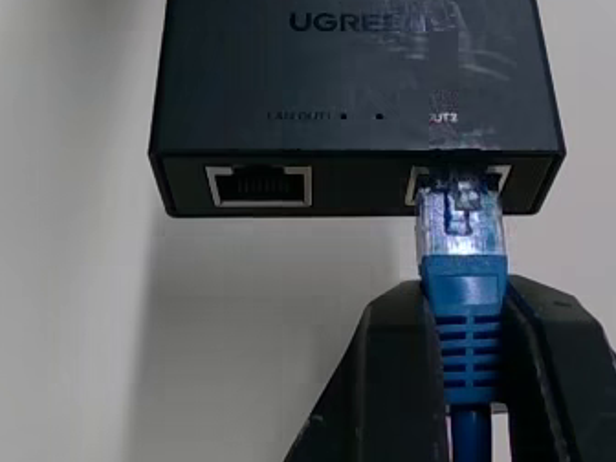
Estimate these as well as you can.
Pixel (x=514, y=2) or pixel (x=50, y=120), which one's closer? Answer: pixel (x=514, y=2)
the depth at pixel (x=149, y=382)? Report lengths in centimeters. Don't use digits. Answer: fifteen centimetres
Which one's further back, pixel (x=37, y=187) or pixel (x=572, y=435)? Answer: pixel (x=37, y=187)
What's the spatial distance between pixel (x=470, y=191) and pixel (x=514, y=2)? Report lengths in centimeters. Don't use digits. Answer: three centimetres
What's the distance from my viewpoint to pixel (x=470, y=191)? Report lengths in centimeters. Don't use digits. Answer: ten centimetres
